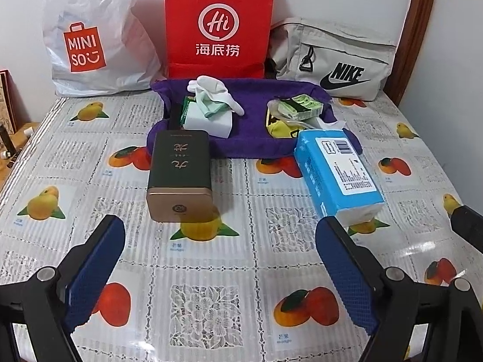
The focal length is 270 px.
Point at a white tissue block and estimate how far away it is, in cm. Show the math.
Location: (218, 125)
Edge pixels: (186, 115), (232, 125)
Apparent size = √((232 - 186)² + (125 - 115)²) = 47 px
Actual size ≈ 8.0 cm
Depth = focal length · actual size / apparent size = 270 · 8.0 / 47 = 46.0 cm
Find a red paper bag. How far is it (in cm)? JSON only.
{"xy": [218, 10], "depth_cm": 50.5}
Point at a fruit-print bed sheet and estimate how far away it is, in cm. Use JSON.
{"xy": [230, 308], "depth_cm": 26.3}
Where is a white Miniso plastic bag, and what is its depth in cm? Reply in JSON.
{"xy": [100, 49], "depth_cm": 45.9}
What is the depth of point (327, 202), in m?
0.337
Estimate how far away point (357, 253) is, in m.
0.082
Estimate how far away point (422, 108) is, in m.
0.663
